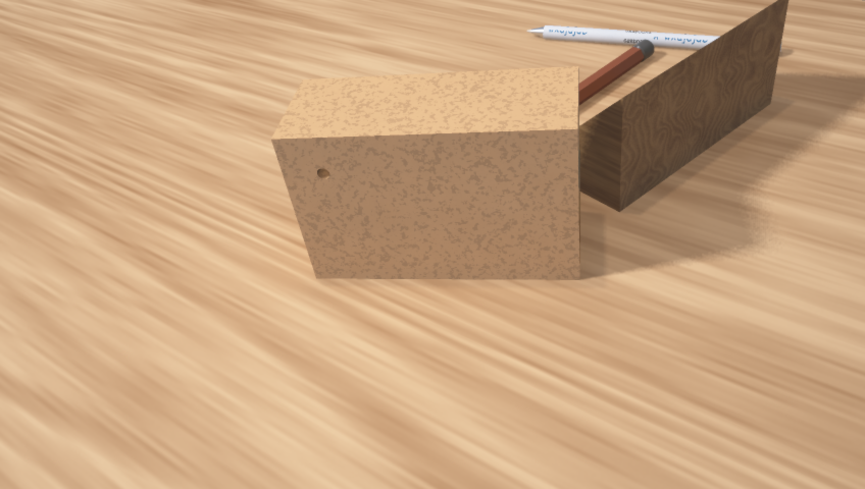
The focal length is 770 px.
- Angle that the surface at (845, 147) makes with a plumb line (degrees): 90
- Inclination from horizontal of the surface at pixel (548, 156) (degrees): 90
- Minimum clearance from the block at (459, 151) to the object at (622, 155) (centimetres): 1.1
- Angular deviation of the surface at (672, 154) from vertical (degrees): 0
